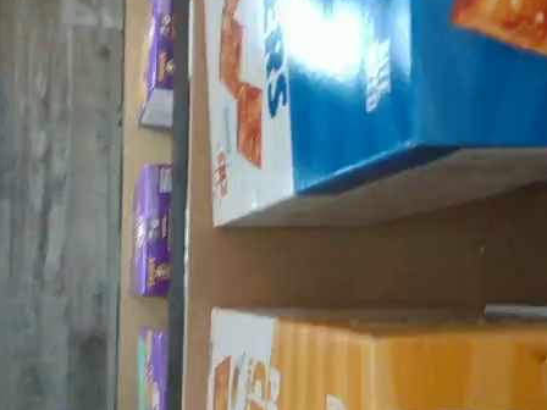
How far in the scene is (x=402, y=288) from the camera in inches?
13.81

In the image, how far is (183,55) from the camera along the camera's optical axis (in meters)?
0.375

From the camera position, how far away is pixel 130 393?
96.1 centimetres

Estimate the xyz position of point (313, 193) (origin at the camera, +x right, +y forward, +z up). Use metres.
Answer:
(0.011, 0.197, 0.003)

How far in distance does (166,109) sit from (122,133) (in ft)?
0.597

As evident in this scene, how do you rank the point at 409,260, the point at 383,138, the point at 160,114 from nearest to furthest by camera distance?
the point at 383,138
the point at 409,260
the point at 160,114

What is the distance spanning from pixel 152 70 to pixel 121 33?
0.930 ft

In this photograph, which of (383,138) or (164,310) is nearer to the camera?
(383,138)

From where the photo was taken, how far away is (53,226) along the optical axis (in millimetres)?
1029

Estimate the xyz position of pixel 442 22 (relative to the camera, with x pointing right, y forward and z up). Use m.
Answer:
(0.030, 0.129, 0.032)

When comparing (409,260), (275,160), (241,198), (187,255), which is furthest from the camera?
(409,260)

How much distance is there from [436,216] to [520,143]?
0.238 meters

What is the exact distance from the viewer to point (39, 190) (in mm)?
1031

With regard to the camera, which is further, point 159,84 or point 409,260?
point 159,84

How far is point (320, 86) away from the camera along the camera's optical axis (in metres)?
0.180

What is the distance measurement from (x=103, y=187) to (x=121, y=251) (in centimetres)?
9.5

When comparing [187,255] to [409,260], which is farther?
[409,260]

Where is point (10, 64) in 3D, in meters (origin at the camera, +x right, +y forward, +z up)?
(-0.357, 1.044, 0.191)

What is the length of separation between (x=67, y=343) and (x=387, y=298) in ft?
2.489

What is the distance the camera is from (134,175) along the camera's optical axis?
0.995m

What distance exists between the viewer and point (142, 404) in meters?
0.907

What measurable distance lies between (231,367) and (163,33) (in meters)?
0.611

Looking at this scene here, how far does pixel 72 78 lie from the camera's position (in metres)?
1.062
